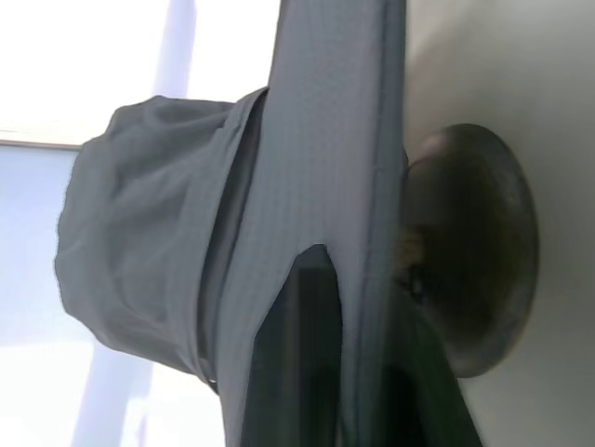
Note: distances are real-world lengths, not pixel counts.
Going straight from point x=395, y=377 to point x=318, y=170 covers 2 inches.
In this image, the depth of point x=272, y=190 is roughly 5 inches.
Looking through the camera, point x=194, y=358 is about 7 inches away.
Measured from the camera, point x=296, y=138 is 5 inches away.
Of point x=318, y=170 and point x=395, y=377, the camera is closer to point x=395, y=377.
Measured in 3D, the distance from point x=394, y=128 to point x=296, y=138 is 2 inches.
